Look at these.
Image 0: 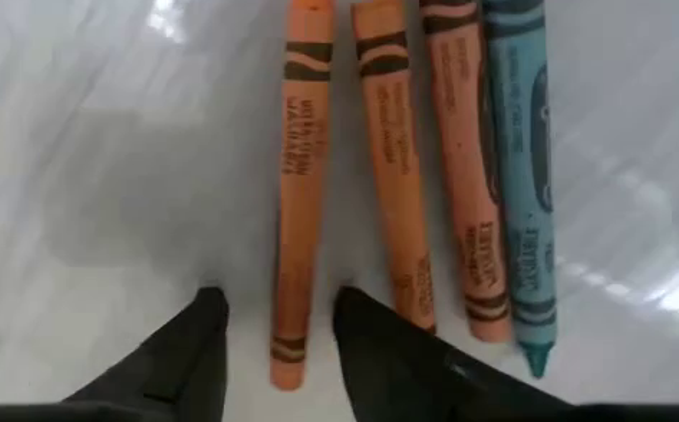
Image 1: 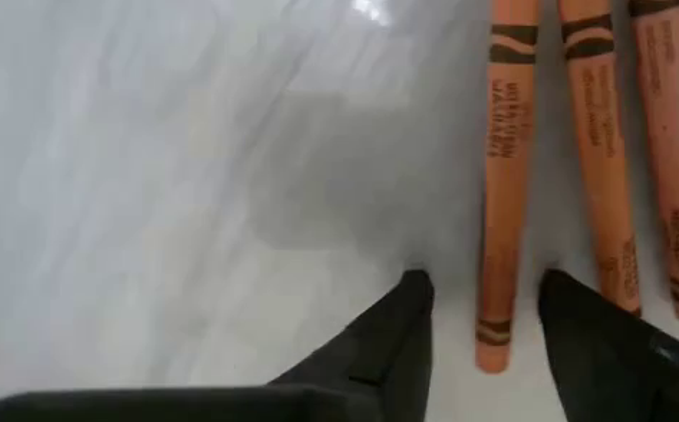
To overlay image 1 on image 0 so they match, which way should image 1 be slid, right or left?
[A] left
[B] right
[A]
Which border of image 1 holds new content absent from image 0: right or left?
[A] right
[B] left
[B]
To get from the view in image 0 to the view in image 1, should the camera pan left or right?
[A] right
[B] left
[B]
